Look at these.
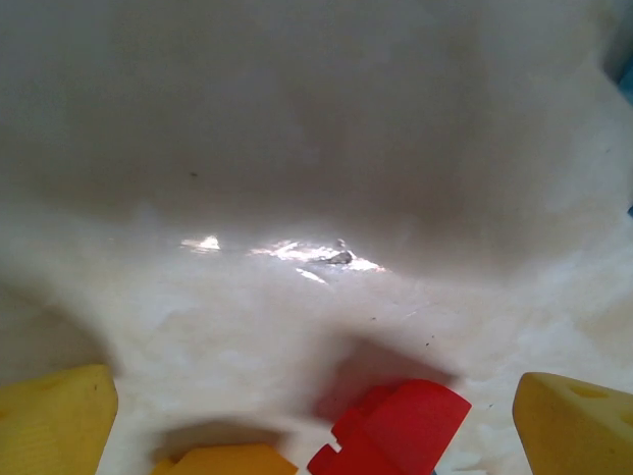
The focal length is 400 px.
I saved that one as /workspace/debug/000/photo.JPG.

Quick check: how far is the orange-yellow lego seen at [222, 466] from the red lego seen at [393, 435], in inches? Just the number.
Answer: 2.0
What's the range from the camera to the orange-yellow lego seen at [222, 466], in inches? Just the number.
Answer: 4.5
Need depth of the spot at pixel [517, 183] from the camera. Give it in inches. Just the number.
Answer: 3.9
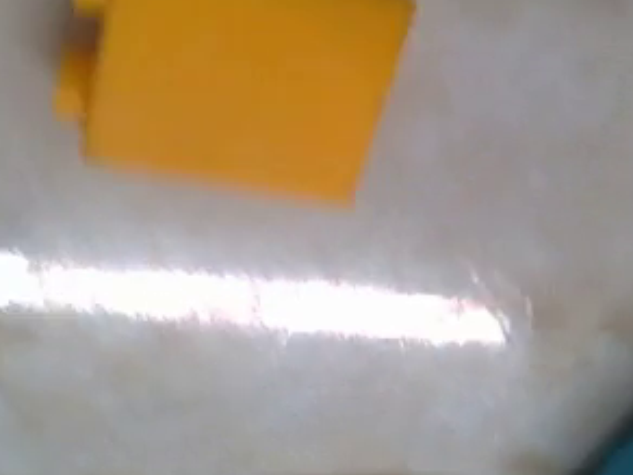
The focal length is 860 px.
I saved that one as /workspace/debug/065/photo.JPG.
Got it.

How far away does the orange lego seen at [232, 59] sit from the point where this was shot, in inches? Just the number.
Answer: 4.2
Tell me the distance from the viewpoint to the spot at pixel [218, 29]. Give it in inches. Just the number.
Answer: 4.1
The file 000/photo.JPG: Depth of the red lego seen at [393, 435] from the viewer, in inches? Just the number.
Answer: 4.0
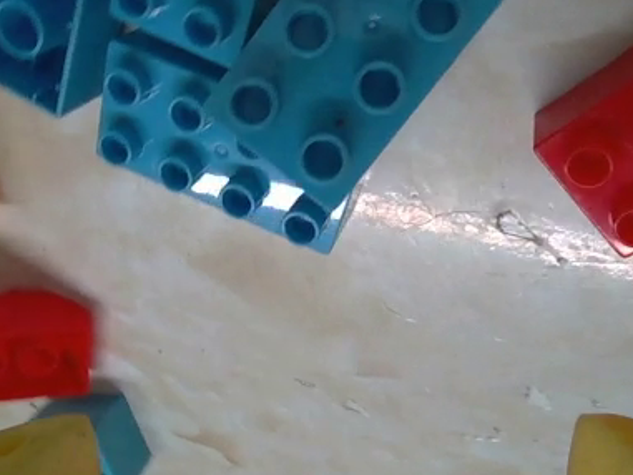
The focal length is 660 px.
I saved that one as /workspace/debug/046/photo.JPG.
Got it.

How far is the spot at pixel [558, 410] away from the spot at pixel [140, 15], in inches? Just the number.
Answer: 5.9
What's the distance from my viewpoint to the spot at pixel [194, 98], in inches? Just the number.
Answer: 5.6
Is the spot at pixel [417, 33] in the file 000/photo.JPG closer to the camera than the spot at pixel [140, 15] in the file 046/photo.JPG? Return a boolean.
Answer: true
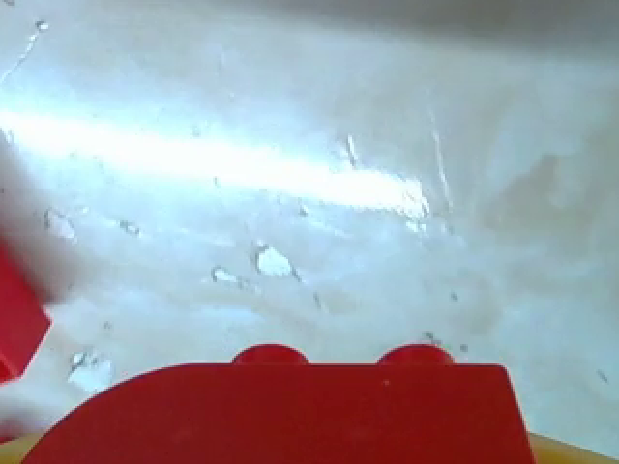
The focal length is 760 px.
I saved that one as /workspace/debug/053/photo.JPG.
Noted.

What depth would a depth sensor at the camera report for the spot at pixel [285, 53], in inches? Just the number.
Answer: 5.5
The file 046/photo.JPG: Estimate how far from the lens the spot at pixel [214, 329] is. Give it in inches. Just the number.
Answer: 8.2
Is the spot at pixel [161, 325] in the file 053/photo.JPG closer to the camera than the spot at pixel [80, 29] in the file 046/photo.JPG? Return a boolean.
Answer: false
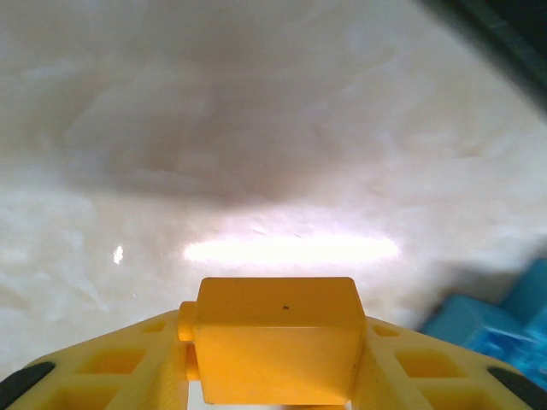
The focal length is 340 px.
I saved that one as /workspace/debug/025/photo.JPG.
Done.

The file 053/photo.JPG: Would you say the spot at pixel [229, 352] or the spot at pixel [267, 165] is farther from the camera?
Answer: spot at pixel [229, 352]
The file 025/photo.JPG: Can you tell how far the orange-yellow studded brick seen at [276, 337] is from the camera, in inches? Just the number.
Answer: 2.9
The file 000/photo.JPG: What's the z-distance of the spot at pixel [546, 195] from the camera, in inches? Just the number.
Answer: 4.0
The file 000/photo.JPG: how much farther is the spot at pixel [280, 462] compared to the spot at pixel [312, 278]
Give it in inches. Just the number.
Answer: 0.9
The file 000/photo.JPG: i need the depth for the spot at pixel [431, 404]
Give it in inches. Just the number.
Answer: 4.6
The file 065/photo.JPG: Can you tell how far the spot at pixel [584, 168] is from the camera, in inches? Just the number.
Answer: 5.7
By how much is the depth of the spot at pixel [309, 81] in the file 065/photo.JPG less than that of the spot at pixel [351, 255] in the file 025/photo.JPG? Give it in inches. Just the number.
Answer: 1.1
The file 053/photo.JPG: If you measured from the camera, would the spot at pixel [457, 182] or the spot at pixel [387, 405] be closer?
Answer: spot at pixel [387, 405]
